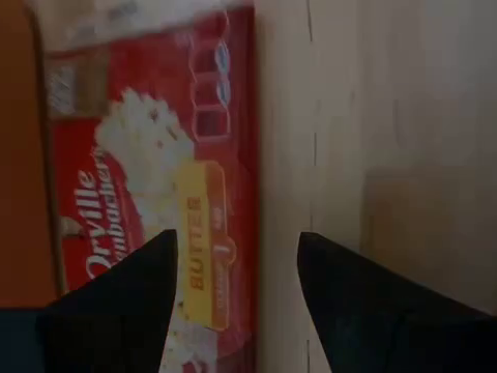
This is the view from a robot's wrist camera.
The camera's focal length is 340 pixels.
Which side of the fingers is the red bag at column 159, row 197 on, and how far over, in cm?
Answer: 3.1 centimeters left
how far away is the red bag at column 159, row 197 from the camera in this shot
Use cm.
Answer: roughly 12.9 centimeters
